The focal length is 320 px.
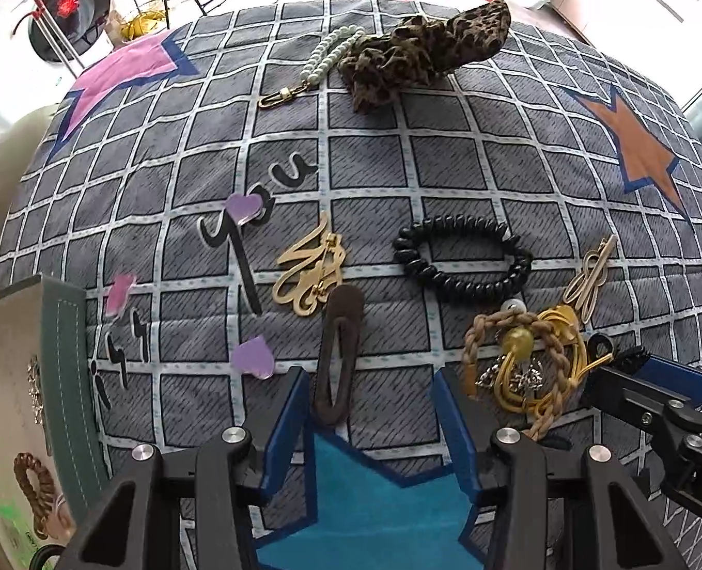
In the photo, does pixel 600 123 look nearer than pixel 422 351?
No

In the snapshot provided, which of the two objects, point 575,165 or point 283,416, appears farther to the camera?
point 575,165

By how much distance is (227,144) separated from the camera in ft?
0.524

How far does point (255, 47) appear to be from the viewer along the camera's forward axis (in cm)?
19.0

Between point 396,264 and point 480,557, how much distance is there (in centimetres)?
15.1

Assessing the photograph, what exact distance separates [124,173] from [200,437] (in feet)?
0.538

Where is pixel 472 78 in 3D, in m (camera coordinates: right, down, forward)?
(0.082, -0.145, 0.176)

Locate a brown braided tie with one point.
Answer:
(35, 492)

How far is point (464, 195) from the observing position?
14.9cm

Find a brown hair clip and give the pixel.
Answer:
(340, 353)

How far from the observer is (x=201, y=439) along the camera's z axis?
11.9cm

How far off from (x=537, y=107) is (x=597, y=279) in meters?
0.128

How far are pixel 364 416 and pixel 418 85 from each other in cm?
19.1

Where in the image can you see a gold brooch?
(311,270)

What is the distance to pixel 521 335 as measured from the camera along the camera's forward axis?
11.3cm

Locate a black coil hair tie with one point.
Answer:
(464, 263)

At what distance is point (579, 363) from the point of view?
11.8 cm

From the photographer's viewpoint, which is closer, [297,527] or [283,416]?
[283,416]

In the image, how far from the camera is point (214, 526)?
0.142 feet

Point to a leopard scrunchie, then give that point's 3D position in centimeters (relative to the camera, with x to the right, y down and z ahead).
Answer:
[420,51], at (3.2, -11.7, 12.5)

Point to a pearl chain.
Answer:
(316, 66)

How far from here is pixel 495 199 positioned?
0.149m

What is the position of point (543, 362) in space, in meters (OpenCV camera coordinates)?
(0.090, 0.036, 0.127)
